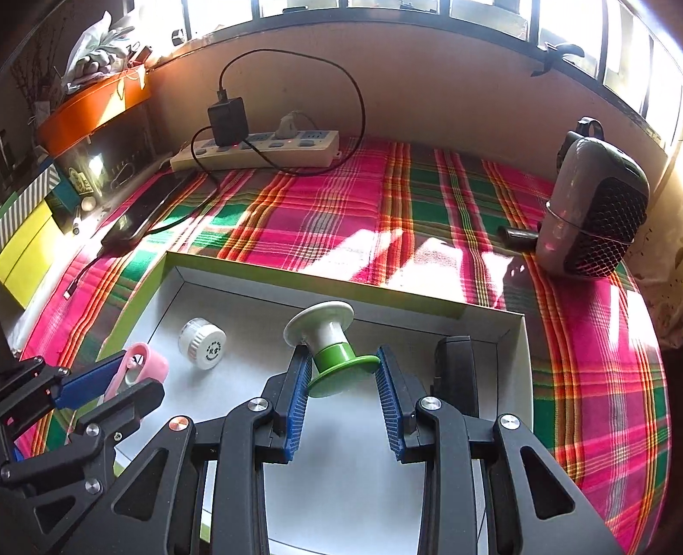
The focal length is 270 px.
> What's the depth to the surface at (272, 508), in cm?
Approximately 9.3 cm
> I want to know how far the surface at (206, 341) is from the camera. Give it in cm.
Approximately 13.3 cm
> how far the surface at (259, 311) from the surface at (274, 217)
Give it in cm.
Approximately 10.3 cm
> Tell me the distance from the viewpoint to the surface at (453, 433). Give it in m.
Approximately 0.062 m
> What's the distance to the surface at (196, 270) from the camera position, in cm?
Approximately 17.2 cm
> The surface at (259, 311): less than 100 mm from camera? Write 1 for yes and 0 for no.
0
